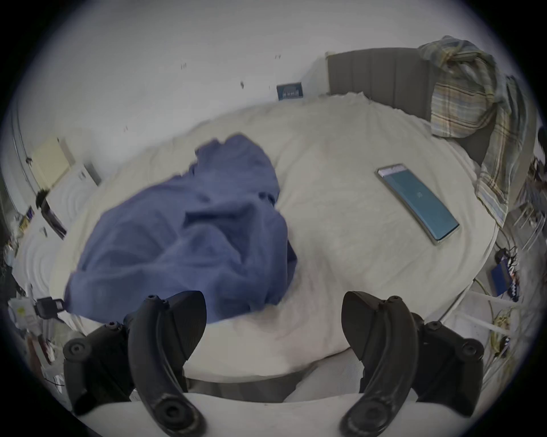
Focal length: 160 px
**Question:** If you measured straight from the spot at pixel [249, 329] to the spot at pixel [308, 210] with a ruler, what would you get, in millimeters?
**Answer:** 164mm.

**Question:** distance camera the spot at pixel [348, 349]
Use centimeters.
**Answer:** 10.8cm.

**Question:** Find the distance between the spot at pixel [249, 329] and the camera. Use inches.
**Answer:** 5.4in.

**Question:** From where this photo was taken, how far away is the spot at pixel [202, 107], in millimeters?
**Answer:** 871mm.

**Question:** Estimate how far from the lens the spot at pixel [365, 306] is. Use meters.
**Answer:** 0.085m.

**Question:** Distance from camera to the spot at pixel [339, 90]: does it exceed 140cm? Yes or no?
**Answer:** No.

